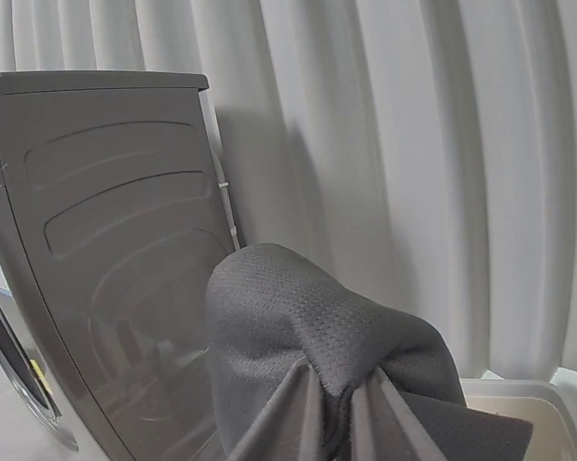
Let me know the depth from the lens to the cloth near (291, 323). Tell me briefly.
Estimated at 0.099 m.
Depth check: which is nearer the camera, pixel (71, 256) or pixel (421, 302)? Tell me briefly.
I'd say pixel (71, 256).
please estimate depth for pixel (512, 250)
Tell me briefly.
Approximately 0.572 m.
